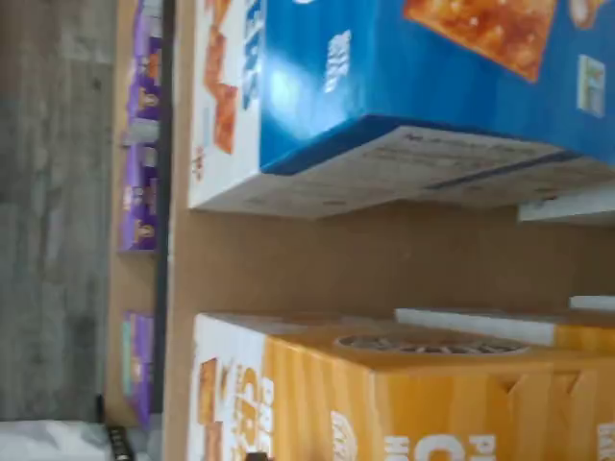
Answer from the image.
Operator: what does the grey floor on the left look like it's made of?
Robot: It looks like wood planks or a wood-look laminate.
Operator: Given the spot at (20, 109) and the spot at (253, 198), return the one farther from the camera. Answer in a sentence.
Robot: Of the spot at (20, 109) and the spot at (253, 198), the one farther from the camera is the spot at (20, 109).
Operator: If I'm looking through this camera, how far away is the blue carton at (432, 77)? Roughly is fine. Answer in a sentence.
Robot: The photo places the blue carton at (432, 77) at a depth of 122 millimetres.
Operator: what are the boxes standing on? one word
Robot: Shelf
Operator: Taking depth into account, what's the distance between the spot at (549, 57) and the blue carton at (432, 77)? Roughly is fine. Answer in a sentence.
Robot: Measured in 3D, the distance from the spot at (549, 57) to the blue carton at (432, 77) is 31 millimetres.
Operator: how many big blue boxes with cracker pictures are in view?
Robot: There is one big blue box.
